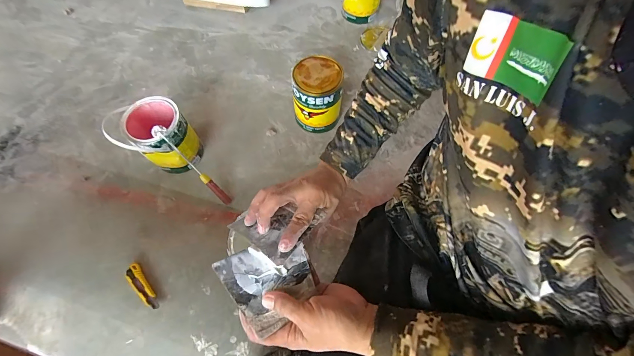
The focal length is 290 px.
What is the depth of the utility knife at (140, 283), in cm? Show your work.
Opposite edges: (130, 264), (154, 309)
True size parallel to the image plane ≈ 14.5 cm
Size in pixels = sqrt((154 - 130)^2 + (309 - 264)^2) = 51 px
Depth = focal length * true size / size in pixels = 290 * 14.5 / 51 = 82.5 cm
